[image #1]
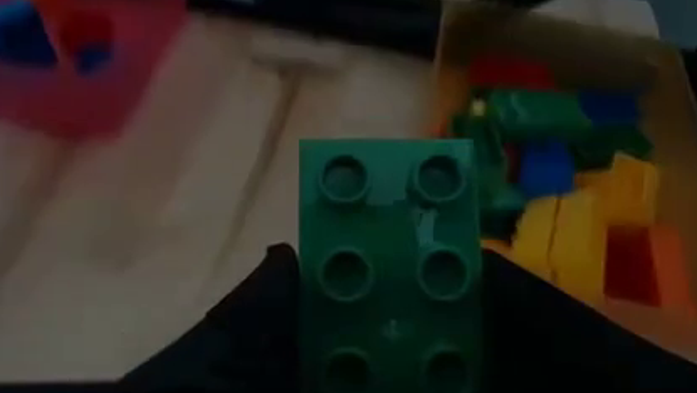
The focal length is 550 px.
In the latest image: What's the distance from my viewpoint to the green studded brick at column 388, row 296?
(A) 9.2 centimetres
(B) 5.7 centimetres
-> A
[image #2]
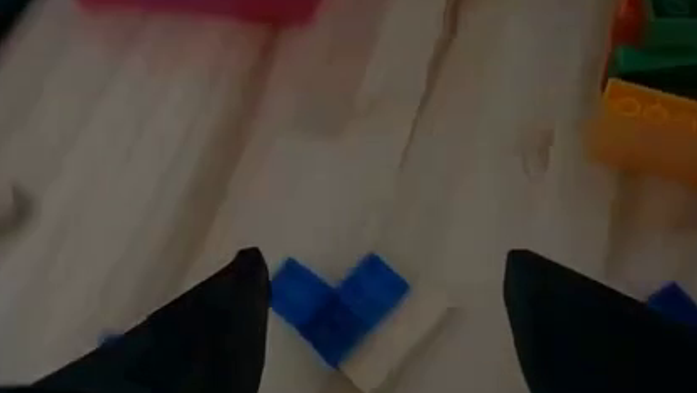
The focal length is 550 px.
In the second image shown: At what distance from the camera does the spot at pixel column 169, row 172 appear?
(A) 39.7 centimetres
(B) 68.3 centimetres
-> A
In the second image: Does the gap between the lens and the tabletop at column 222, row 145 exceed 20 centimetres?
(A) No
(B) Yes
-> B
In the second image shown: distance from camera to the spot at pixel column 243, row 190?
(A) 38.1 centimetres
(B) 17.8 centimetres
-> A
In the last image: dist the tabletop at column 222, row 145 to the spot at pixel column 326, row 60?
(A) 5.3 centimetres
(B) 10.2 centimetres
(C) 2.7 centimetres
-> B
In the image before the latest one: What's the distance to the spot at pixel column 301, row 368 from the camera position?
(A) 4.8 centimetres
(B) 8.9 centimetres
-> B
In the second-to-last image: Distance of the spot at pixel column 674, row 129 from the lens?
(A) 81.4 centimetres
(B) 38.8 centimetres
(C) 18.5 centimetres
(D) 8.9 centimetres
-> B
